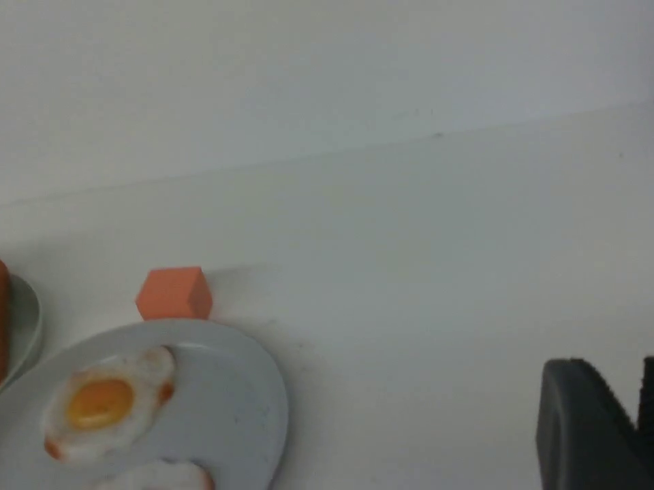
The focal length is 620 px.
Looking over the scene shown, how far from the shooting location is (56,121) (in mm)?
551

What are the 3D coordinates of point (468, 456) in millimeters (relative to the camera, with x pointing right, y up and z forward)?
(75, -113, 322)

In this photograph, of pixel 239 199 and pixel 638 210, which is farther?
pixel 239 199

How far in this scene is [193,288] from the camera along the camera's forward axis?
415 mm

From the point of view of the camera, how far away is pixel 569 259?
0.422m

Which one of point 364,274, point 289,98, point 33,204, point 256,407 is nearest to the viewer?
point 256,407

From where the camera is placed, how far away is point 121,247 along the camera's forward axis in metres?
0.519

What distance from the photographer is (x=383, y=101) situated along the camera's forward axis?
550 mm

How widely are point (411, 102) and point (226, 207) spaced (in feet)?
0.620

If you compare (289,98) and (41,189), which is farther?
(41,189)

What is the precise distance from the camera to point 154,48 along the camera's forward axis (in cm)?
51.1

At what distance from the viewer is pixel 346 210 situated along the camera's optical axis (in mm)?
509

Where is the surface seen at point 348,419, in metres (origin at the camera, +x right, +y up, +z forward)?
(0.012, -0.100, 0.353)

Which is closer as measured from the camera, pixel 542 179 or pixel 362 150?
pixel 542 179

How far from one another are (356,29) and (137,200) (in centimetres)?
24.5

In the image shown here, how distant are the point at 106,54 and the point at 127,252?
0.160 meters

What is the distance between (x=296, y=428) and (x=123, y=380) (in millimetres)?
116

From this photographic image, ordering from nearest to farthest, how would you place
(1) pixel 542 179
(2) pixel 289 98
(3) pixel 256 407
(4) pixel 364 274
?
(3) pixel 256 407
(4) pixel 364 274
(1) pixel 542 179
(2) pixel 289 98

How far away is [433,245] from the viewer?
0.458 meters

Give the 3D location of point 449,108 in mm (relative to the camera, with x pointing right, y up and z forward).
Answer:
(111, 124, 558)

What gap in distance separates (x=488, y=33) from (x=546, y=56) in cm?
5.9

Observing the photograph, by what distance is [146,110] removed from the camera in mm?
548

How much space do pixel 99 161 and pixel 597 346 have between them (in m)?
0.447
